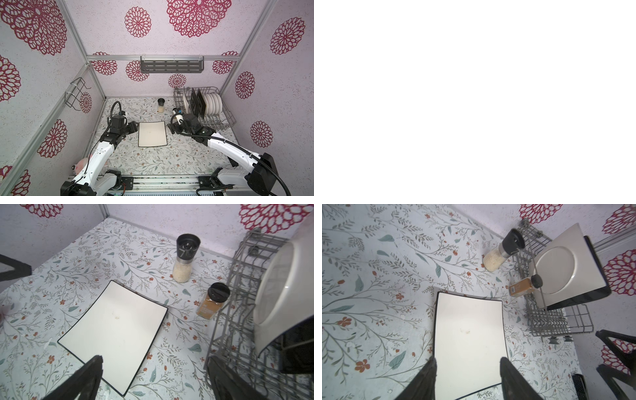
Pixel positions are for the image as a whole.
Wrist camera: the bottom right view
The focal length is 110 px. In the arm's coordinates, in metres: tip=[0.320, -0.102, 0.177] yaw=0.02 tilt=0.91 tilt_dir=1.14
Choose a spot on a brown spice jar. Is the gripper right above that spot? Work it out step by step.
Brown spice jar: at (522, 287)
Going straight down, the gripper lands at: (428, 350)
Error right in the image ≈ 0.285 m
Error up in the image ≈ 0.184 m
Image right, in the arm's axes = (cos(yaw), sin(yaw)) = (cos(0.02), sin(0.02)) = (1.000, 0.020)
Image up, in the arm's axes = (-sin(yaw), cos(yaw)) = (-0.020, 1.000)
Move = error right × image right + error up × image up = 0.285 × (1.000, 0.020) + 0.184 × (-0.020, 1.000) = (0.281, 0.190) m
New position = tip + move = (0.320, -0.102) + (0.281, 0.190) = (0.601, 0.088) m
Length of the move = √(0.281² + 0.190²) = 0.339 m
Lined up (within 0.02 m)? 0.339 ≥ 0.02, so no
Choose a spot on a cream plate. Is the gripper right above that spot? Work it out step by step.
Cream plate: at (560, 268)
Going straight down, the gripper lands at: (428, 350)
Error right in the image ≈ 0.381 m
Error up in the image ≈ 0.235 m
Image right, in the arm's axes = (cos(yaw), sin(yaw)) = (cos(0.02), sin(0.02)) = (1.000, 0.020)
Image up, in the arm's axes = (-sin(yaw), cos(yaw)) = (-0.020, 1.000)
Move = error right × image right + error up × image up = 0.381 × (1.000, 0.020) + 0.235 × (-0.020, 1.000) = (0.376, 0.243) m
New position = tip + move = (0.320, -0.102) + (0.376, 0.243) = (0.696, 0.141) m
Length of the move = √(0.376² + 0.243²) = 0.448 m
Lined up (within 0.02 m)? 0.448 ≥ 0.02, so no
